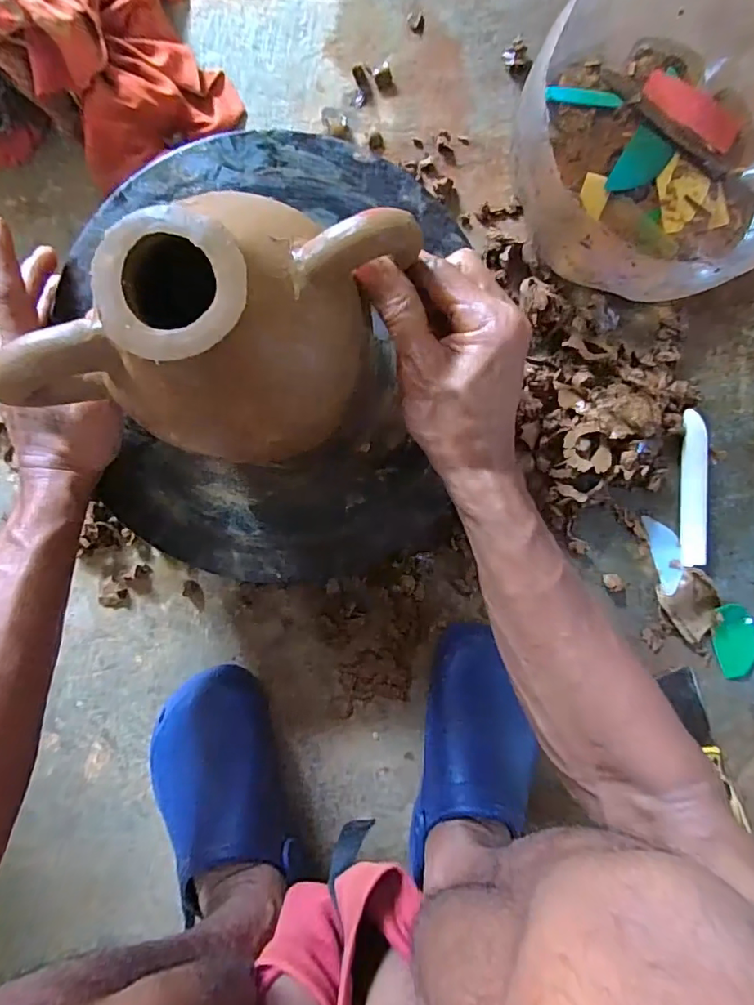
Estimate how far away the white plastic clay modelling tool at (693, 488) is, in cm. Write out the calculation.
Opposite edges: (695, 410), (692, 568)
Real size across the line of sight ≈ 15.3 cm
Apparent size = sqrt((695 - 692)^2 + (568 - 410)^2) = 158 px
Focal length ≈ 500 px
Distance = focal length * real size / apparent size = 500 * 15.3 / 158 = 48.4 cm
